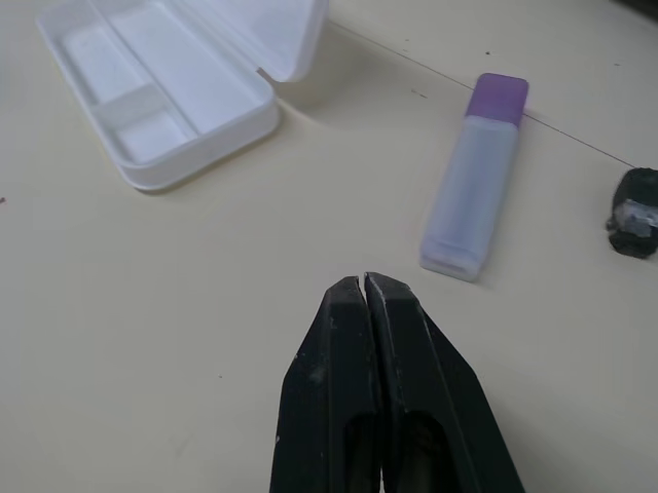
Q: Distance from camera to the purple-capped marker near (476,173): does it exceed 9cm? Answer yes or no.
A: yes
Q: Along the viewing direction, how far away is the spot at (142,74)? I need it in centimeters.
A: 27.0
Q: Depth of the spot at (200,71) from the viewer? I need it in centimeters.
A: 26.5
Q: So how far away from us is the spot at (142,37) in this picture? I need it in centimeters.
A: 29.7
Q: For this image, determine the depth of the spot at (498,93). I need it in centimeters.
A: 23.8
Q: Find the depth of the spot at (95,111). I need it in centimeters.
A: 24.7
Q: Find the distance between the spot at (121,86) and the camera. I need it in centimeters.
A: 26.8
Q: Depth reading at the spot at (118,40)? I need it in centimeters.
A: 29.8
